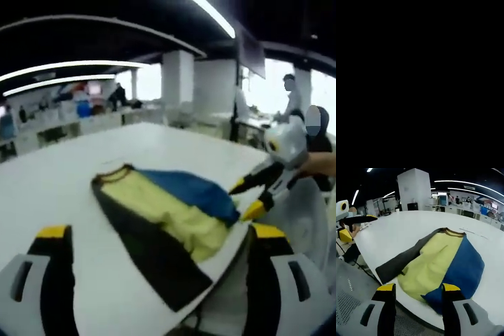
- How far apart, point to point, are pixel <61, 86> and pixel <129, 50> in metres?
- About 4.24m apart.
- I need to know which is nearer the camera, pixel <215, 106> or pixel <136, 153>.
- The nearer one is pixel <136, 153>.
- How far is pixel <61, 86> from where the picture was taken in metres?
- Somewhere near 5.12m.
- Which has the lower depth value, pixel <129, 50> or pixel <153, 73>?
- Pixel <129, 50> is closest.
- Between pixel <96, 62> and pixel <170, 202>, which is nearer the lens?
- Pixel <170, 202>, by the look of it.
